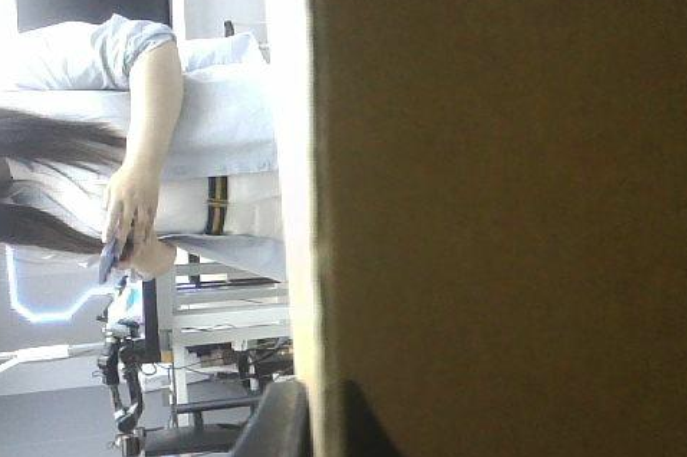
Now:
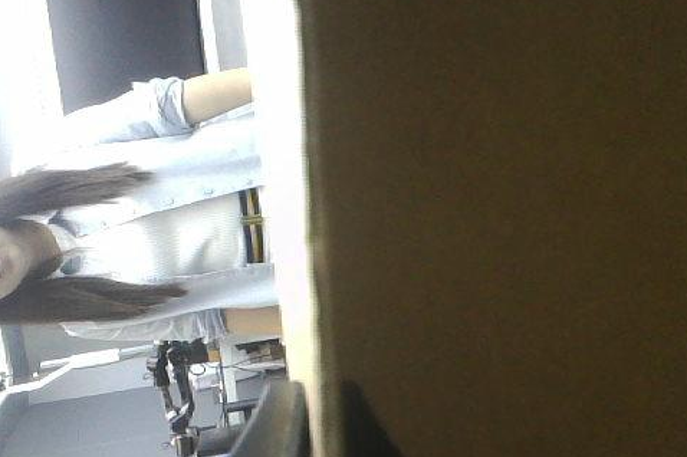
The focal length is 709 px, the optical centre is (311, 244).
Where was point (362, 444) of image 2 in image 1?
on the gripper
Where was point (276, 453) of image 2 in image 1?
on the gripper
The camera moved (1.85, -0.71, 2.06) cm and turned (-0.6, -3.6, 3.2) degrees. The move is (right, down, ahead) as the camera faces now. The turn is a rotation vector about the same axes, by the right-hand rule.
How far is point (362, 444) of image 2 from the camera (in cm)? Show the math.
Match in image 1: it moves with the camera, so can't triangulate
Depth ≈ 9.3 cm
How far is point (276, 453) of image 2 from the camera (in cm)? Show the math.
Match in image 1: it moves with the camera, so can't triangulate
Depth ≈ 9.1 cm
